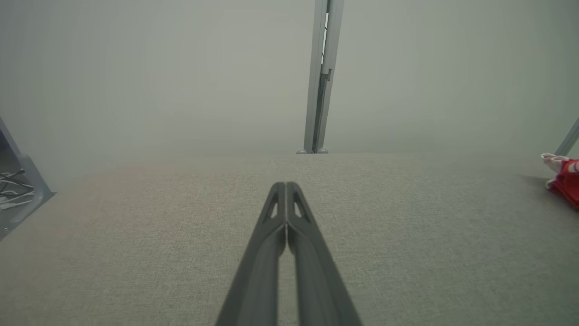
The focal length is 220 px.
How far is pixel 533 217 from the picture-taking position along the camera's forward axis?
31.5cm

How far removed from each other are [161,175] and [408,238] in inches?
15.75

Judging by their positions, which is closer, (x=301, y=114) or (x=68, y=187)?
(x=68, y=187)

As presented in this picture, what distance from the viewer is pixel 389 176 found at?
15.58 inches

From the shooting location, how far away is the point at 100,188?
35.4cm

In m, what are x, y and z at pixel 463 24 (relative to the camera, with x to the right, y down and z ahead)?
(0.498, -0.426, 0.609)

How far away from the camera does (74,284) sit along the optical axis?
209mm

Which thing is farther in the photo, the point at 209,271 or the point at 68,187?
the point at 68,187

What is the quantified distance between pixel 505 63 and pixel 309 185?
809 mm

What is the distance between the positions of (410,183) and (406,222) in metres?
0.109

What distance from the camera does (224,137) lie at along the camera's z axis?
735 millimetres

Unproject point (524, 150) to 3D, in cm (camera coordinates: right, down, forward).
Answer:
(91.7, -8.4, 82.2)

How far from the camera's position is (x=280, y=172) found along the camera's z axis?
1.307ft

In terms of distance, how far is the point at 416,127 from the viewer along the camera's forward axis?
2.525 ft

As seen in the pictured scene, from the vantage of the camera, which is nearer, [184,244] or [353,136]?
[184,244]

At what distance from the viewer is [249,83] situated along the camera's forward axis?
654mm

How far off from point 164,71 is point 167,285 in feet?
2.035
